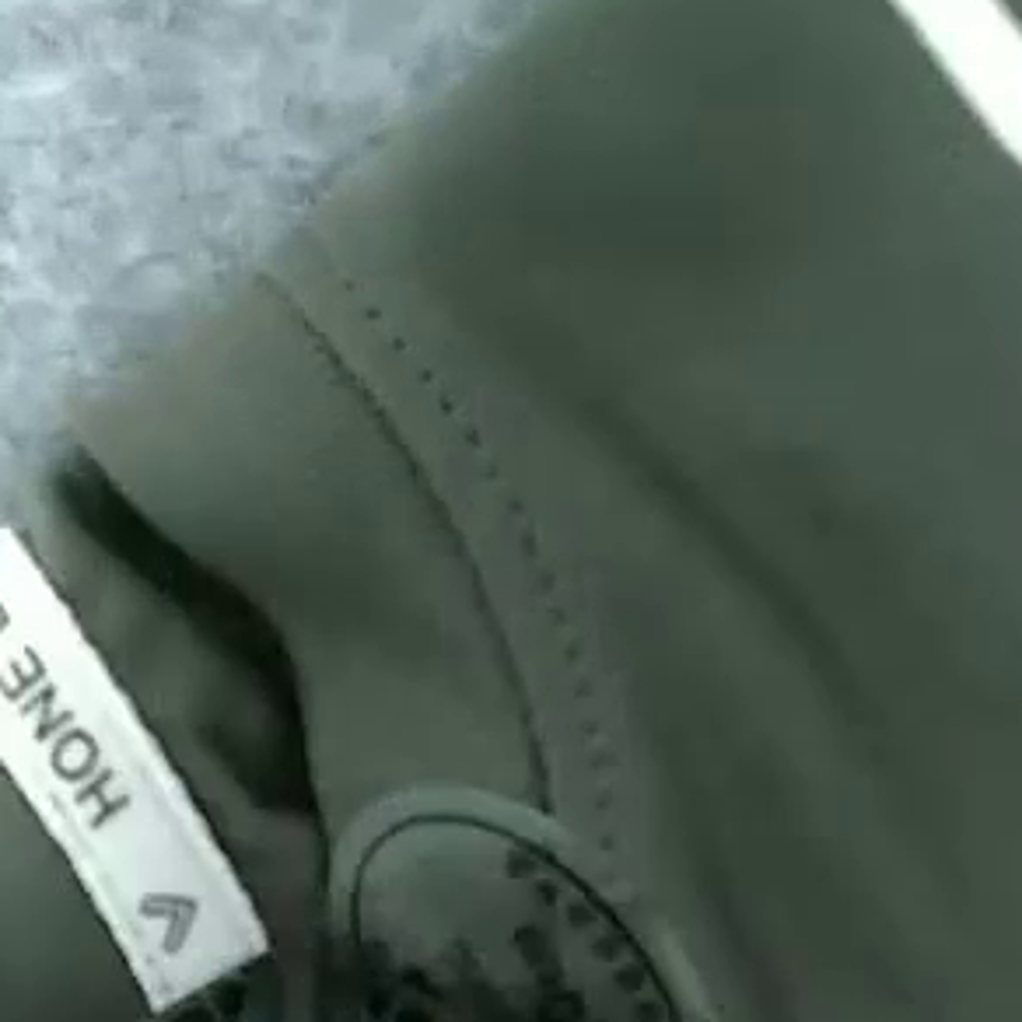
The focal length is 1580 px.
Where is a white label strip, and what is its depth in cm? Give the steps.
Pixel: (8, 645)
Endpoints: (30, 803), (145, 729)
Span in the image = sqrt((145 - 30)^2 + (803 - 729)^2) = 137 px
Real span ≈ 1.1 cm
Distance from the camera = focal length * real span / span in the image = 1580 * 1.1 / 137 = 12.7 cm
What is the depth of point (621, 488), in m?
0.125
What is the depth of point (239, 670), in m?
0.129
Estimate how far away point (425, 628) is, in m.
0.127
